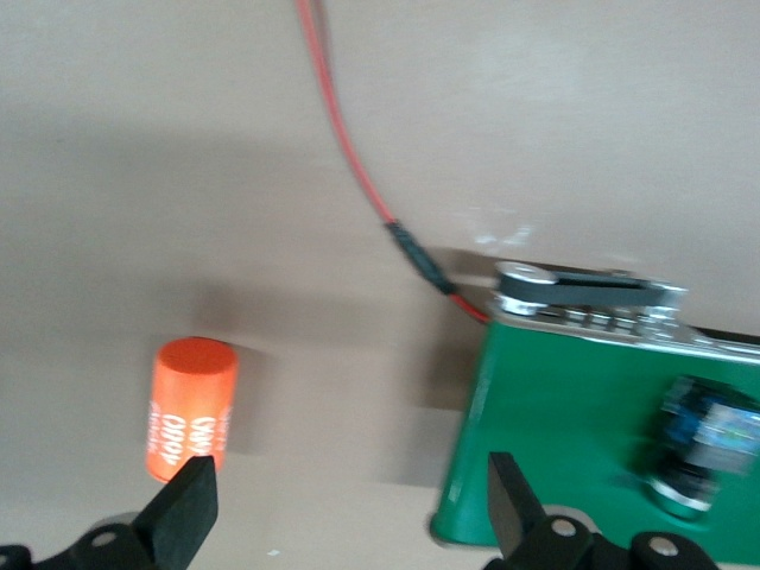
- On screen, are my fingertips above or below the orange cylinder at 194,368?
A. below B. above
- A
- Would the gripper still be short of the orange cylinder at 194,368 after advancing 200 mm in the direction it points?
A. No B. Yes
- A
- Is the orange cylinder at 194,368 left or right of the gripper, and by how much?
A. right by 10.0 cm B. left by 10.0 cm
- B
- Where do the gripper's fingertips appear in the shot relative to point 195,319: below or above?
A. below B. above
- A
